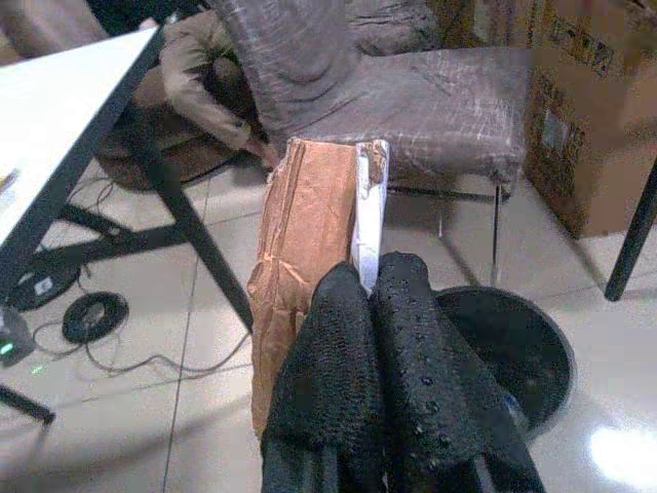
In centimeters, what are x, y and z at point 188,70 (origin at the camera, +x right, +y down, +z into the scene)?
(-39.5, -47.6, 114.4)

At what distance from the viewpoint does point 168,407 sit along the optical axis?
0.894m

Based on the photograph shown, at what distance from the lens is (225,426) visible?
84.3 cm

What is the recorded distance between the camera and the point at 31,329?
1.141 meters

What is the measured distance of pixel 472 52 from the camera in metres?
0.856

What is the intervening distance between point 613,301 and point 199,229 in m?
0.828

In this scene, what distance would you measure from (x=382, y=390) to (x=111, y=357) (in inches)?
44.37

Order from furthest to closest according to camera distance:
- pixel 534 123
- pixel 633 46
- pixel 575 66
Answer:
pixel 534 123
pixel 575 66
pixel 633 46

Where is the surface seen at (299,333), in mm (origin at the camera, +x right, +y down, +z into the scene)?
(-6, 16, 75)

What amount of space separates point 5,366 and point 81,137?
109.2 cm

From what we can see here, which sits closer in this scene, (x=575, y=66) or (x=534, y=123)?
(x=575, y=66)

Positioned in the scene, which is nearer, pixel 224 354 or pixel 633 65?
pixel 633 65

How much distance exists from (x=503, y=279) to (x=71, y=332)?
3.544 ft

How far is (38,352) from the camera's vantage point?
107.5 cm

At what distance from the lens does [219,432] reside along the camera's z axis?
2.746 feet

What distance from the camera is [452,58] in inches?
34.02

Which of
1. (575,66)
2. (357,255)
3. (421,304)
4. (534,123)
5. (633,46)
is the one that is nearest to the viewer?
(421,304)

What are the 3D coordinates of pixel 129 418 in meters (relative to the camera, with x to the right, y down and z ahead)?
(-0.435, 0.374, 0.894)

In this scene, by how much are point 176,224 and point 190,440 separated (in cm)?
51.7

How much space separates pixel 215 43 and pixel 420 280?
136.2 cm

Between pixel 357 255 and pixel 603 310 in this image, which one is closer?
pixel 357 255

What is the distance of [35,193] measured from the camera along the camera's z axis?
0.239 meters

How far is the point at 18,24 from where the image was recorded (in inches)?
46.44
